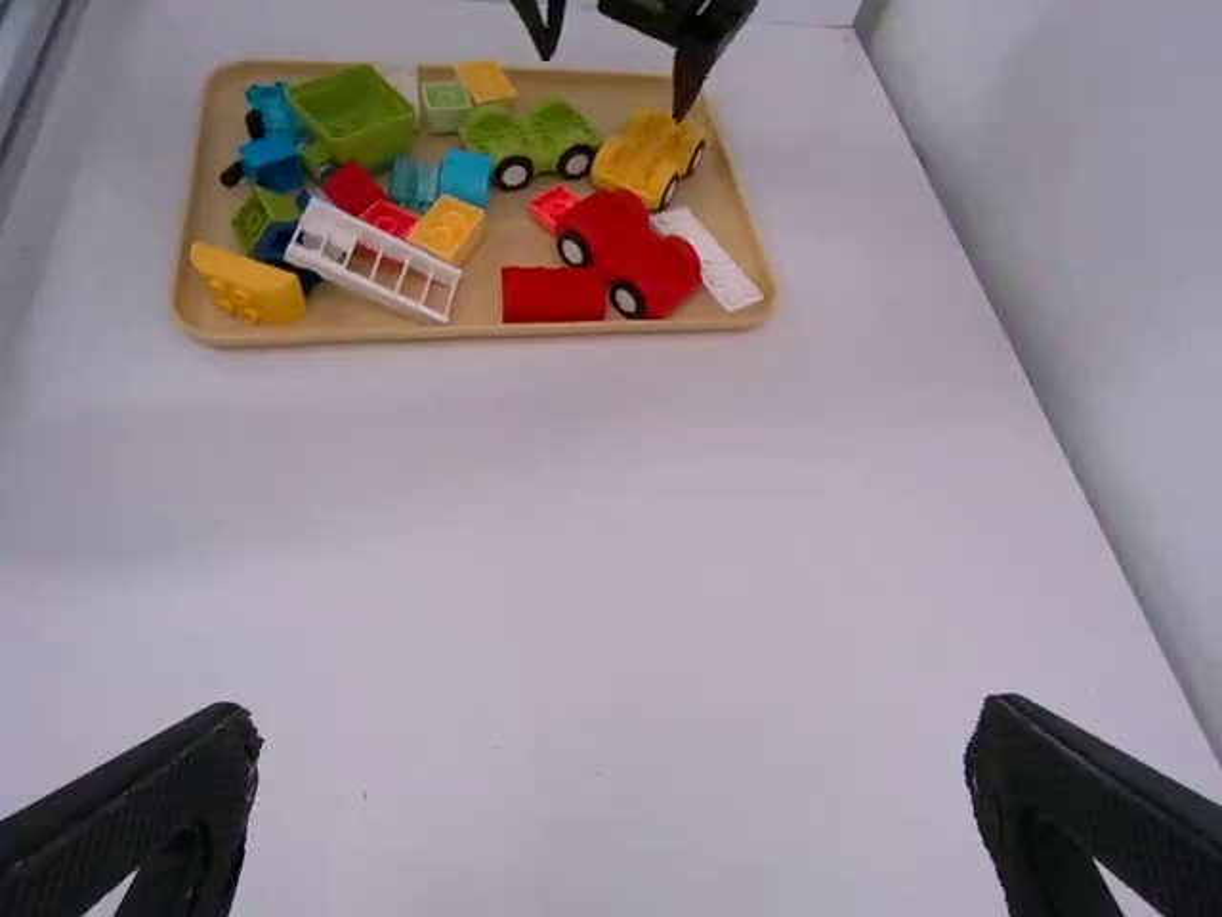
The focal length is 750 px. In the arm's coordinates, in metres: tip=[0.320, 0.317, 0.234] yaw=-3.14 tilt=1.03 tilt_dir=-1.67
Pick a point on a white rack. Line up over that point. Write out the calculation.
White rack: pixel (371, 260)
Spot straight below the gripper: (518, 883)
Error right in the picture ≈ -0.111 m
Error up in the picture ≈ 0.331 m
Picture right, in the arm's axes = (cos(yaw), sin(yaw)) = (cos(-3.14), sin(-3.14)) = (-1.000, -0.002)
Picture up, in the arm's axes = (-sin(yaw), cos(yaw)) = (0.002, -1.000)
Move = error right × picture right + error up × picture up = -0.111 × (-1.000, -0.002) + 0.331 × (0.002, -1.000) = (0.112, -0.331) m
Target = tip + move = (0.320, 0.317) + (0.112, -0.331) = (0.432, -0.014) m
Length of the move = √(0.112² + (-0.331)²) = 0.349 m
Already lined up (within 0.02 m)? 0.349 ≥ 0.02, so no
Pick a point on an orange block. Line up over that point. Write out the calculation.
Orange block: pixel (447, 230)
Spot straight below the gripper: (518, 883)
Error right in the picture ≈ -0.069 m
Error up in the picture ≈ 0.360 m
Picture right, in the arm's axes = (cos(yaw), sin(yaw)) = (cos(-3.14), sin(-3.14)) = (-1.000, -0.002)
Picture up, in the arm's axes = (-sin(yaw), cos(yaw)) = (0.002, -1.000)
Move = error right × picture right + error up × picture up = -0.069 × (-1.000, -0.002) + 0.360 × (0.002, -1.000) = (0.070, -0.360) m
Target = tip + move = (0.320, 0.317) + (0.070, -0.360) = (0.390, -0.043) m
Length of the move = √(0.070² + (-0.360)²) = 0.367 m
Already lined up (within 0.02 m)? 0.367 ≥ 0.02, so no
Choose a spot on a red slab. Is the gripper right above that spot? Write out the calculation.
Red slab: pixel (554, 297)
Spot straight below the gripper: (518, 883)
Error right in the picture ≈ 0.002 m
Error up in the picture ≈ 0.317 m
Picture right, in the arm's axes = (cos(yaw), sin(yaw)) = (cos(-3.14), sin(-3.14)) = (-1.000, -0.002)
Picture up, in the arm's axes = (-sin(yaw), cos(yaw)) = (0.002, -1.000)
Move = error right × picture right + error up × picture up = 0.002 × (-1.000, -0.002) + 0.317 × (0.002, -1.000) = (-0.001, -0.317) m
Target = tip + move = (0.320, 0.317) + (-0.001, -0.317) = (0.319, 0.000) m
Length of the move = √((-0.001)² + (-0.317)²) = 0.317 m
Lined up (within 0.02 m)? 0.317 ≥ 0.02, so no
